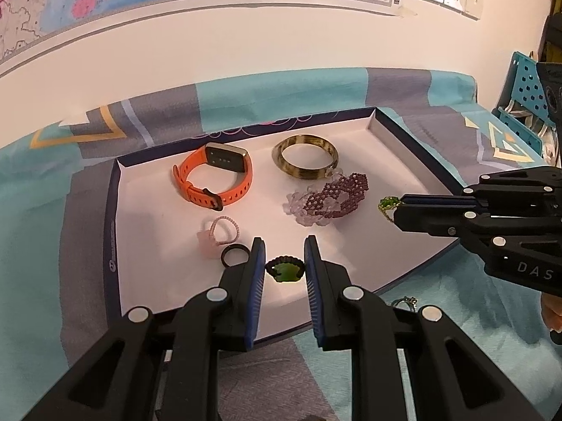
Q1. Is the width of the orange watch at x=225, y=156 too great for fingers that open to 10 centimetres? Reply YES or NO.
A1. NO

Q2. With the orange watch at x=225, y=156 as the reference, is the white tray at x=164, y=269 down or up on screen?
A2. down

